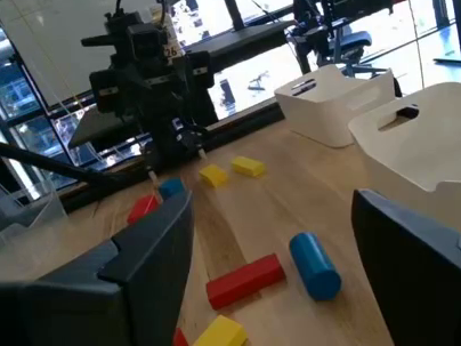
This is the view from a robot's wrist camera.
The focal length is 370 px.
(1) Can you confirm whether the gripper is to the right of the blue cylinder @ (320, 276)? Return JSON.
Solution: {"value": false}
(2) Getting the red bar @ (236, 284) to the blue cylinder means moving it which way on screen, right or left? Return JSON.
Solution: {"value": "right"}
